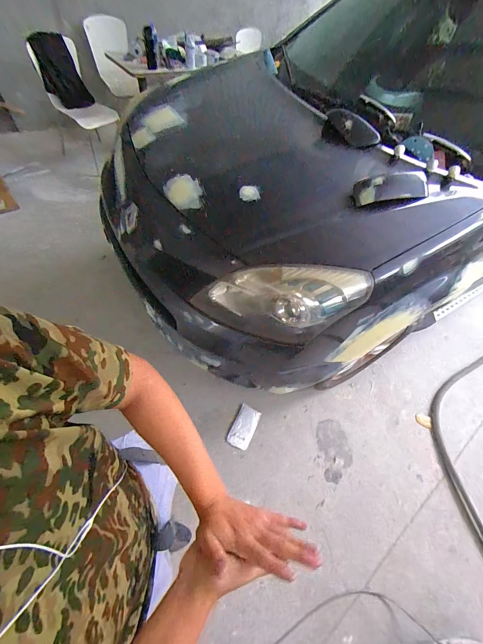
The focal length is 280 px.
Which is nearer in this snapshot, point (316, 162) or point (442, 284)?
point (442, 284)

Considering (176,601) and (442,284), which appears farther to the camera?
(442,284)

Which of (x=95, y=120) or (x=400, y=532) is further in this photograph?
(x=95, y=120)

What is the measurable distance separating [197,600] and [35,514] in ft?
0.83

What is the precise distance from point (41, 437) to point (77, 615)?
0.17m

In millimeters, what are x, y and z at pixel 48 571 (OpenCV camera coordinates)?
(-159, 206, 231)

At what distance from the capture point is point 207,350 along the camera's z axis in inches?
39.66

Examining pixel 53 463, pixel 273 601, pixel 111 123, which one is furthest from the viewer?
pixel 111 123

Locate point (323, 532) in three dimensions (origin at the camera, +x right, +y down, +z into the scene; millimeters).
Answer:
(371, 953, 1262)

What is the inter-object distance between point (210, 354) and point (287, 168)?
103.5 cm

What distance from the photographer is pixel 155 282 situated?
108.2 centimetres

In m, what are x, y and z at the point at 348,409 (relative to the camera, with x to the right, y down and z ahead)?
(0.576, 0.472, 1.504)

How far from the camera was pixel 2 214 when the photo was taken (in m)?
2.13

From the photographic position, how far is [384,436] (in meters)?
1.48

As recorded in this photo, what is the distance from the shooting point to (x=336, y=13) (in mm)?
1495

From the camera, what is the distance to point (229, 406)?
59.01 inches

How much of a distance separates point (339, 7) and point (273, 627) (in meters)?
2.87

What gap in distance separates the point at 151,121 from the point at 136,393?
1.37m

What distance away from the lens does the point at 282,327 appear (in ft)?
3.17

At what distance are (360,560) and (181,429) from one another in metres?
1.29

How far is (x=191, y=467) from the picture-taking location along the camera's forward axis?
1.453 ft

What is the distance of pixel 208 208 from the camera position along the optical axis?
0.96m

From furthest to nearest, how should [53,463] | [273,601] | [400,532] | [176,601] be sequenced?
1. [400,532]
2. [273,601]
3. [176,601]
4. [53,463]
